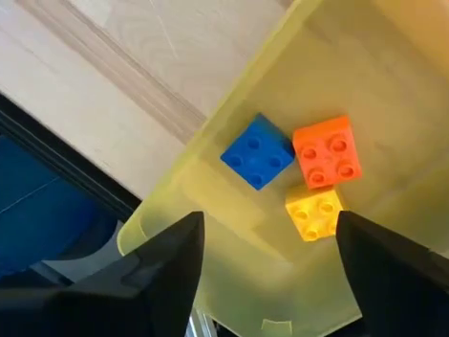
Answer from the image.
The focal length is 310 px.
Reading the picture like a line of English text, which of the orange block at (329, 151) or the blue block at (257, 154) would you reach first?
the blue block
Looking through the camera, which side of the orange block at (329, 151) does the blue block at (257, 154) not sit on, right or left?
right
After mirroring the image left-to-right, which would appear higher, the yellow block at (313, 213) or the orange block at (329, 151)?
the orange block
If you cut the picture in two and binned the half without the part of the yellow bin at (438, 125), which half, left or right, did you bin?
left
